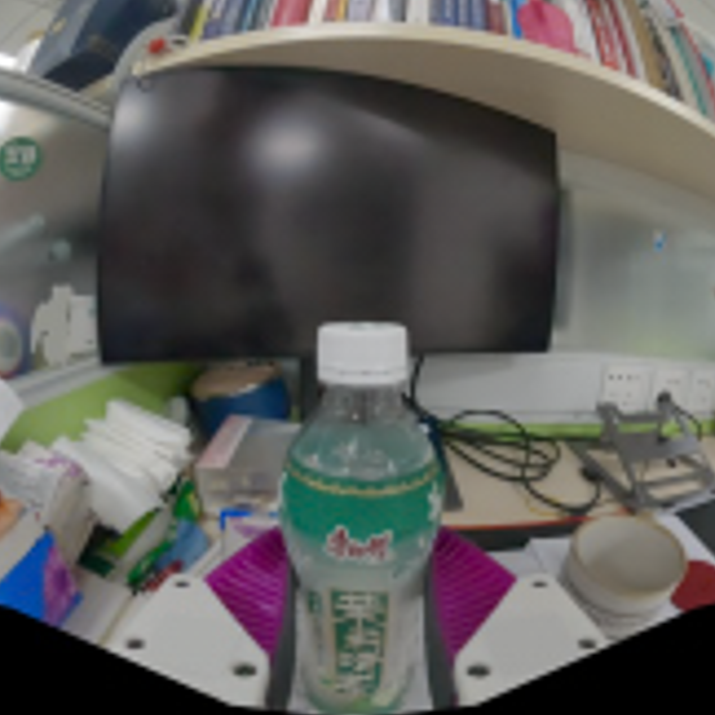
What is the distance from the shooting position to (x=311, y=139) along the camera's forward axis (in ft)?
1.16

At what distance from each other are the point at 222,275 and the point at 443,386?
1.130ft

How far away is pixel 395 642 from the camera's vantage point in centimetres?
11.5

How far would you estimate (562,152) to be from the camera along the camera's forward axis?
0.48 m

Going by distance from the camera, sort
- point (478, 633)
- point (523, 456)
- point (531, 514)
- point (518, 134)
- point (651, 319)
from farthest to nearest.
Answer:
point (651, 319)
point (523, 456)
point (518, 134)
point (531, 514)
point (478, 633)

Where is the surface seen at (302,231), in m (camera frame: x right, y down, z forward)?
(-0.055, -0.127, 0.374)

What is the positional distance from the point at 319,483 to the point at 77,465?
218 millimetres

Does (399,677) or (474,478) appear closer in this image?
(399,677)

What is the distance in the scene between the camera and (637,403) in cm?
53.0

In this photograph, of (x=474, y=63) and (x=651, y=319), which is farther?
(x=651, y=319)

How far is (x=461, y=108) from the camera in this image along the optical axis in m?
0.38

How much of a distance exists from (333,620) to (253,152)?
389mm

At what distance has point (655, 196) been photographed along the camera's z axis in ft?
1.57

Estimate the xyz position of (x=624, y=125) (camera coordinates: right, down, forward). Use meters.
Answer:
(0.341, -0.300, 0.328)

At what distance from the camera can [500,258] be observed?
43.8 centimetres

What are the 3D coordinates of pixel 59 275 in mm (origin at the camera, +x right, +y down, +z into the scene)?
(-291, -83, 286)

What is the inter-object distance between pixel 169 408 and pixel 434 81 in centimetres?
51.7

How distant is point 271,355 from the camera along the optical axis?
396 millimetres

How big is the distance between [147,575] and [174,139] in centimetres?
40.2

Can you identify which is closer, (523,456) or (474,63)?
(474,63)

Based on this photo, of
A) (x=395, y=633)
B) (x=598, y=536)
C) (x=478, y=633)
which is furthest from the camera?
(x=598, y=536)

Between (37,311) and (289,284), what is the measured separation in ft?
0.85

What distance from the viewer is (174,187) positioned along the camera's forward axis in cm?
32.6
